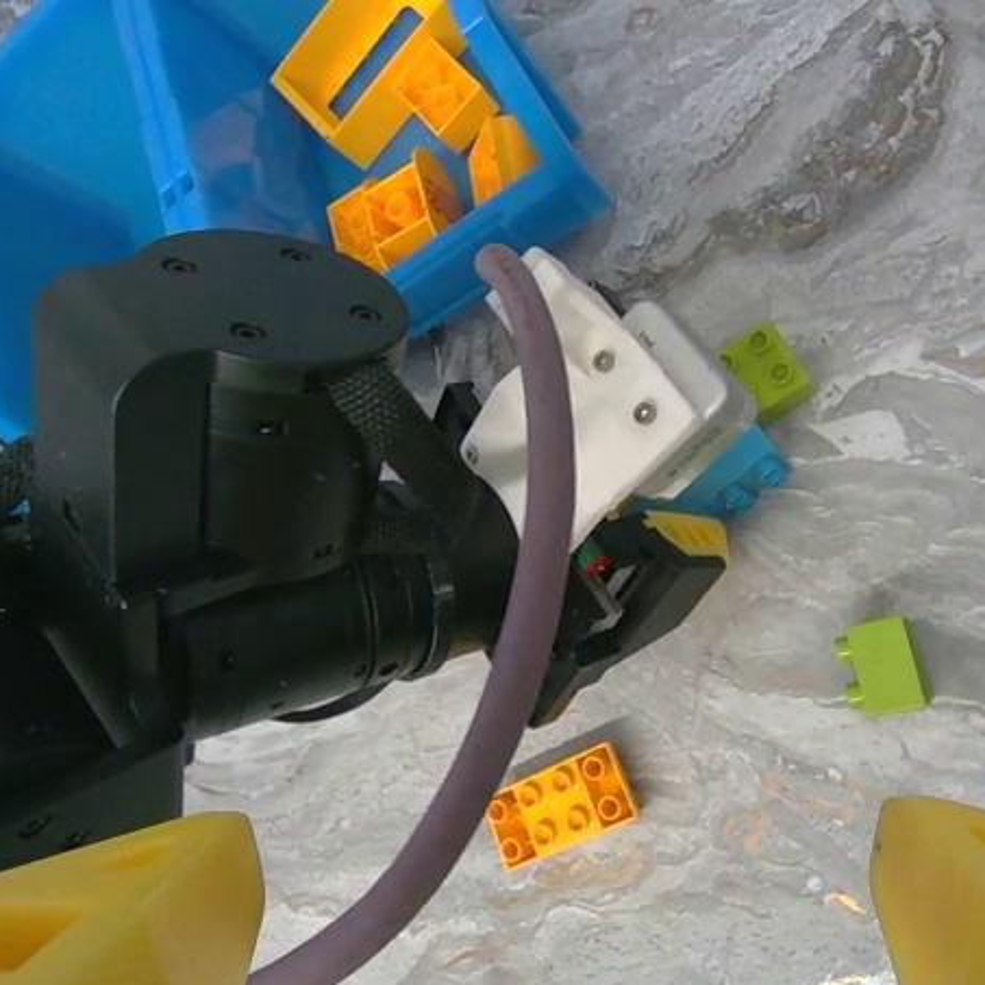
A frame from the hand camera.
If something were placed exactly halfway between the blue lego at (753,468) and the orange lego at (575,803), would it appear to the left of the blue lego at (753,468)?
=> yes
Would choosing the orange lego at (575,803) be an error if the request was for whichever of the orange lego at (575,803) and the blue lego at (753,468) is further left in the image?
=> no
